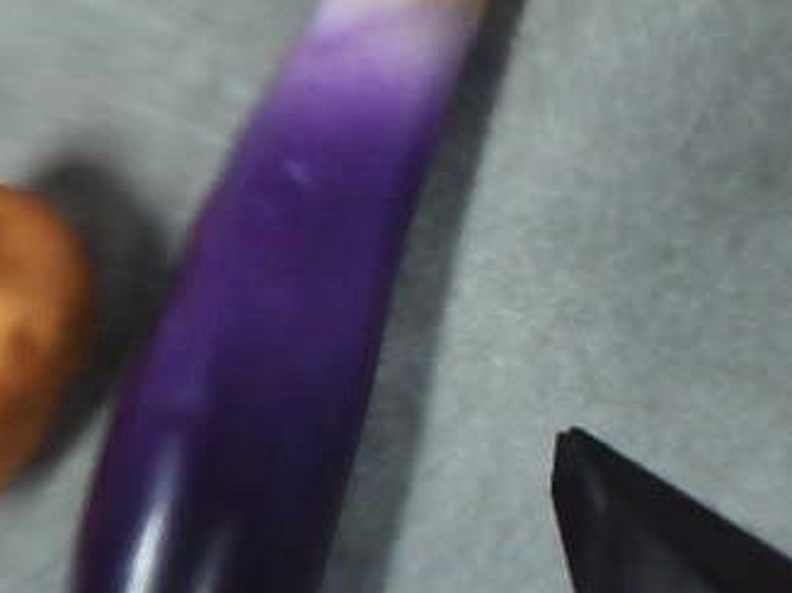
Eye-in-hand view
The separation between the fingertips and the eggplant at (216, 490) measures 7 centimetres.
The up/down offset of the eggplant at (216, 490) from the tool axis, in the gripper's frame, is 4 centimetres down.
